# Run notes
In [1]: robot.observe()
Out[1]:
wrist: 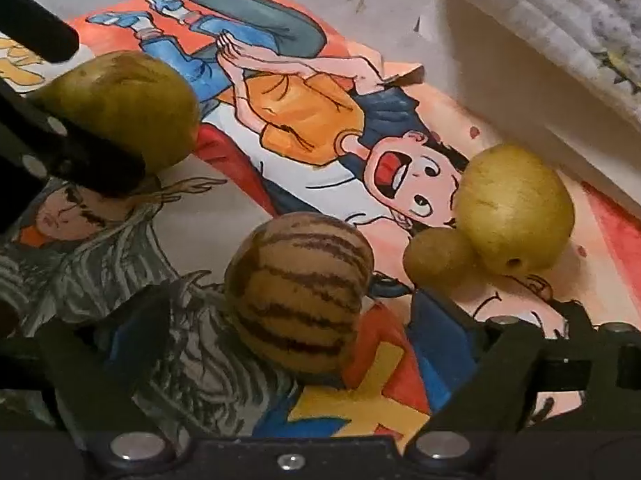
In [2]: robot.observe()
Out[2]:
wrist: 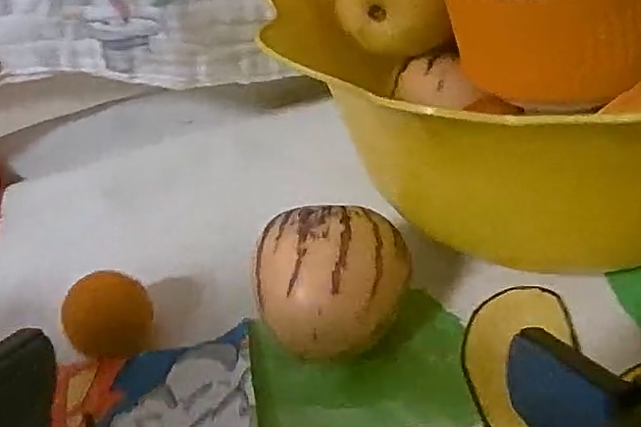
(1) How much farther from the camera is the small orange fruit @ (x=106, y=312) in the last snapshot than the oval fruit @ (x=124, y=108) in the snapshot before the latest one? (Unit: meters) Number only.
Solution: 0.081
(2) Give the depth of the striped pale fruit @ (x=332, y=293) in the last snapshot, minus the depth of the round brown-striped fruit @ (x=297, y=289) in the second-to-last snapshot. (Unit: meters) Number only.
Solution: 0.080
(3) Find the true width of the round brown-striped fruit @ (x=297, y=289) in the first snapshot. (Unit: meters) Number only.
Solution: 0.043
